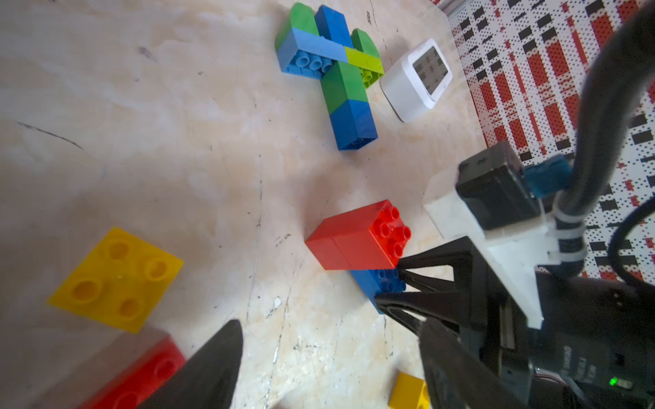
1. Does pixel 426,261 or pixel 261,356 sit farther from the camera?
pixel 426,261
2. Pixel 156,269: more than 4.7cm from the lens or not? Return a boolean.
true
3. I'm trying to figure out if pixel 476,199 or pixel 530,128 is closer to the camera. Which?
pixel 476,199
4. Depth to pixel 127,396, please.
10.2cm
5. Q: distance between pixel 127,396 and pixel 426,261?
20.1cm
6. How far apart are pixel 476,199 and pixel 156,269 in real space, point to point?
15.5cm
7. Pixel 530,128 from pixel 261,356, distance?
70.3cm
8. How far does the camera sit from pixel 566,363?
12.6cm
